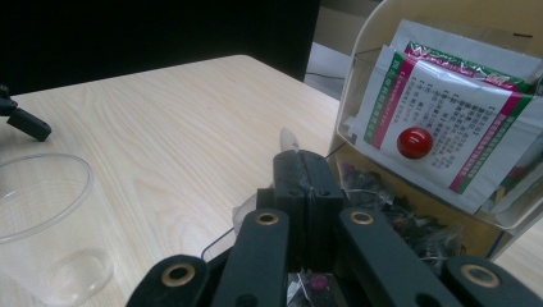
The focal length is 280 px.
what is distance between pixel (x=147, y=28) and the red knob @ (x=414, y=141)
Report lengths in cm.
88.4 cm

Is the red knob @ (x=414, y=141) more distant from the camera than 30 cm?
no

depth from camera for pixel (x=224, y=77)
Report lengths in cm.
52.4 cm

Estimate the true distance between pixel (x=470, y=108) and pixel (x=151, y=79). Report lengths in cm.
48.1 cm

